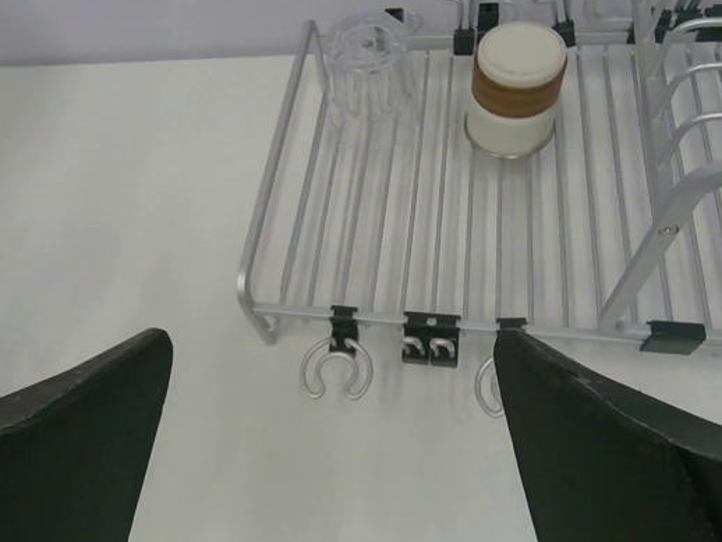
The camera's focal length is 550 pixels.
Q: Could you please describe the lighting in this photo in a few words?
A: Dim and fairly even
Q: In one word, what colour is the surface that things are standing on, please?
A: White
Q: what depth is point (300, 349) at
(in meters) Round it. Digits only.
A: 0.46
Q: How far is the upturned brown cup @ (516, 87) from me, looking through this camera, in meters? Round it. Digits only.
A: 0.40
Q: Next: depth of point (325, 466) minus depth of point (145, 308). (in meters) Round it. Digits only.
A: -0.08
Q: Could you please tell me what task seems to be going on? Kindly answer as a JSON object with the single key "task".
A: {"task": "placing cups on or taking them from a wire drying rack"}
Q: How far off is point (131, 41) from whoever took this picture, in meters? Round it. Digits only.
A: 0.64
